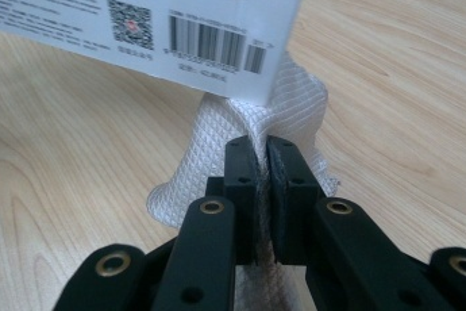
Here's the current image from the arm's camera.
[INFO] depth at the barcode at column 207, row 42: 0.094 metres
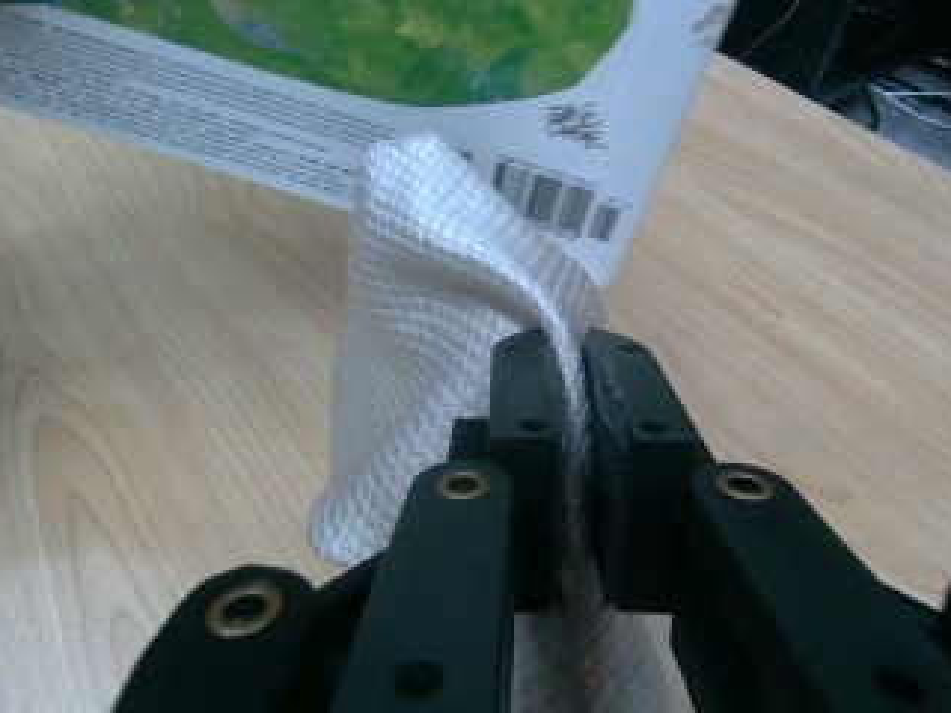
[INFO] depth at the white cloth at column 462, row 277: 0.116 metres
